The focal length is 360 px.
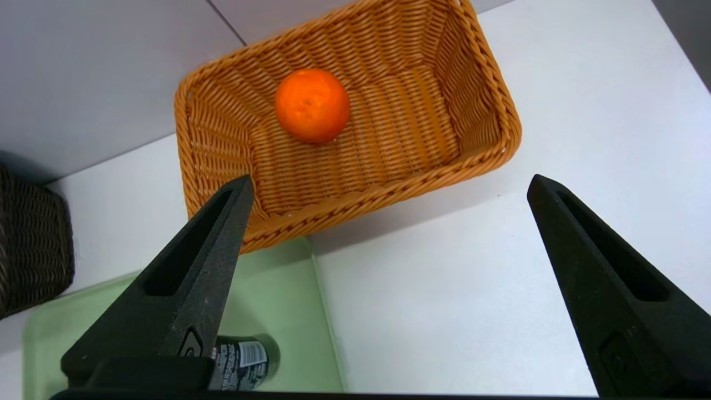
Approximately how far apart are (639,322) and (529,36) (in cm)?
40.3

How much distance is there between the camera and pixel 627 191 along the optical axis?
1.087 ft

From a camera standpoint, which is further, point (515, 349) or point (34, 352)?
point (34, 352)

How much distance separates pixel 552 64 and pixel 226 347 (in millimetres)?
417

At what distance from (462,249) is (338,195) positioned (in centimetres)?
13.7

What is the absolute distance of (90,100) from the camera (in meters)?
0.37

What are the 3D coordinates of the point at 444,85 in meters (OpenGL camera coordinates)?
(0.088, 0.120, -0.368)

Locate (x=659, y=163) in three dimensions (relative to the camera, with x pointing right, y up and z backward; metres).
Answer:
(0.279, 0.036, -0.331)

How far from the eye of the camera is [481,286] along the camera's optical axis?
341mm

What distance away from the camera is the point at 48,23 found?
11.05 inches

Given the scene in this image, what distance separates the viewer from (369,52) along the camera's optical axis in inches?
14.50

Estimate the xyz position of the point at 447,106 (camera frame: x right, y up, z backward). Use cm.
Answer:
(9.1, 9.8, -36.9)

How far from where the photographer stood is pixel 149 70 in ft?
1.16

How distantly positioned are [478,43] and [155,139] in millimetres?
401

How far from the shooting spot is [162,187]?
17.63 inches

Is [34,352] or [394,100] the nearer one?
[394,100]

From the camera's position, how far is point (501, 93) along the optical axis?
28.6 cm

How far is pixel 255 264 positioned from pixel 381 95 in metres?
0.23

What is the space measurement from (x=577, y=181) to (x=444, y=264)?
0.494 feet

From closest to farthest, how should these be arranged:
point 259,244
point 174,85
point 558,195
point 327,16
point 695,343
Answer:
point 695,343, point 558,195, point 259,244, point 327,16, point 174,85

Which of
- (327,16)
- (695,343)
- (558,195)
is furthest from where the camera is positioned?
(327,16)

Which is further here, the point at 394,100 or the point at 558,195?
the point at 394,100

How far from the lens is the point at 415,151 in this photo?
0.37m
